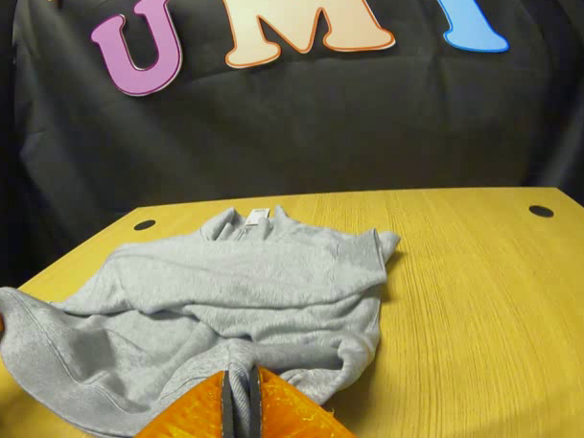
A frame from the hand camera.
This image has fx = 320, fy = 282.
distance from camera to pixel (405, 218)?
about 54 centimeters
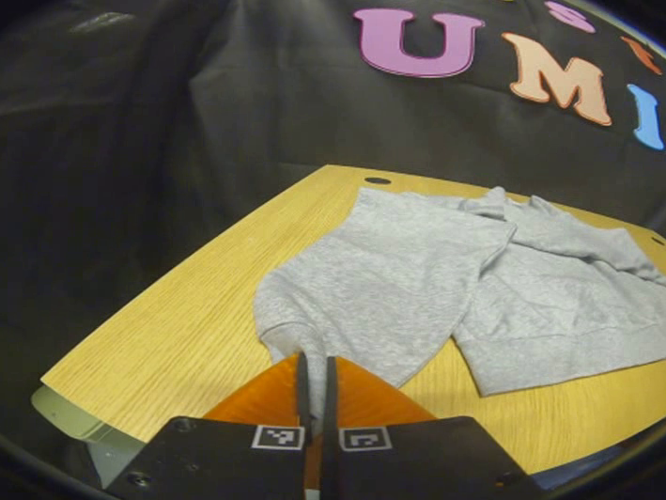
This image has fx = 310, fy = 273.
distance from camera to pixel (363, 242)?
about 29 centimeters
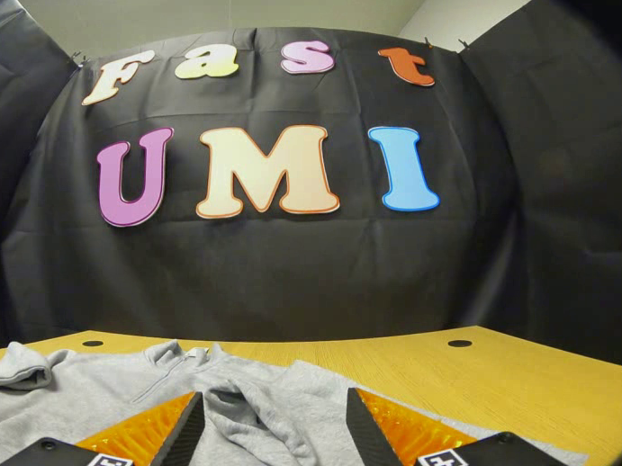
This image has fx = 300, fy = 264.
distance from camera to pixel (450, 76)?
about 87 centimeters
